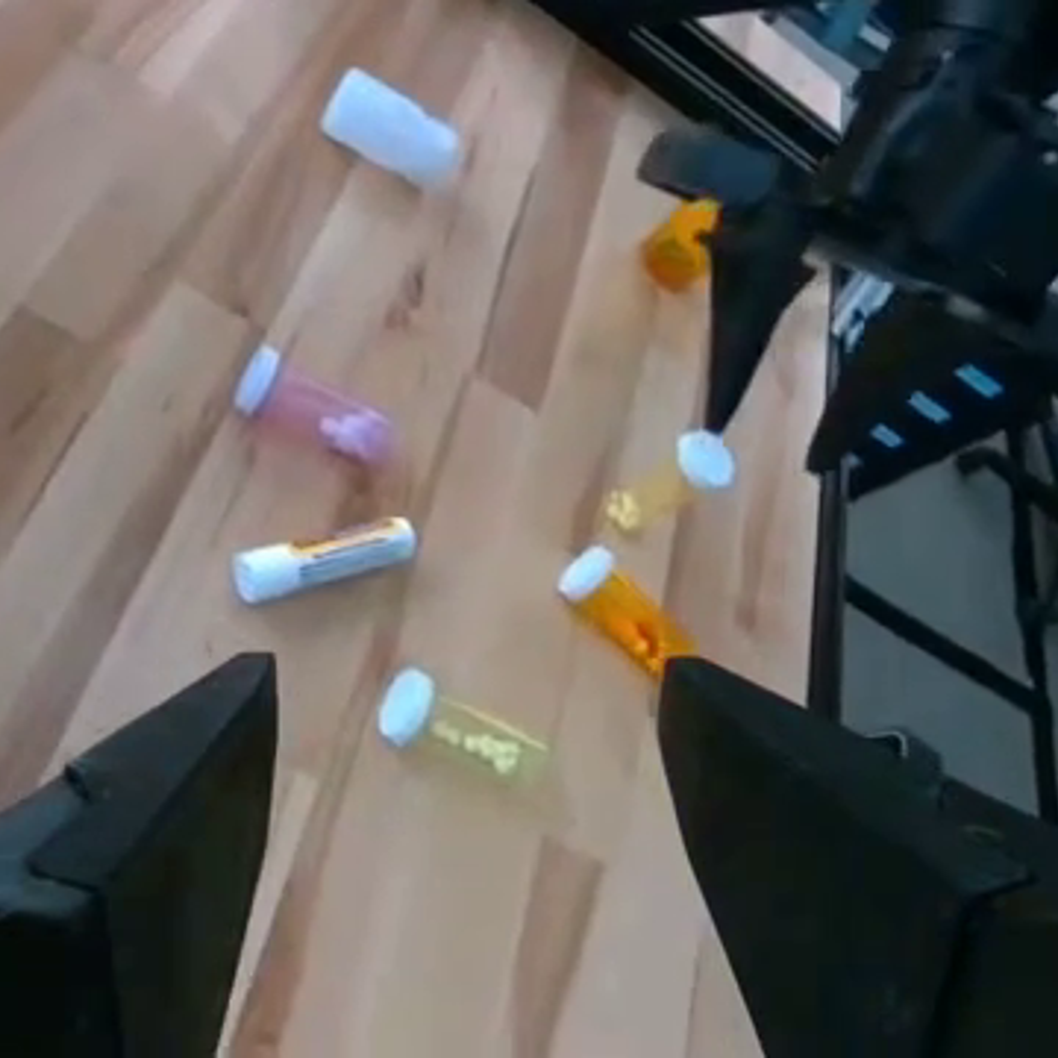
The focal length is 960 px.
Tell me if the white bottle at pixel (377, 121) would slide into a 3 in opening without touching the sides.
Answer: Yep
The white bottle at pixel (377, 121) — real length? Measure in inches.
Answer: 2.7 in
Which object has the greater depth, the pink bottle at pixel (280, 398) or the white bottle at pixel (377, 121)?
Answer: The white bottle
Between the pink bottle at pixel (280, 398) and the white bottle at pixel (377, 121), what's the distance? Measure in inches.
Answer: 6.5 in
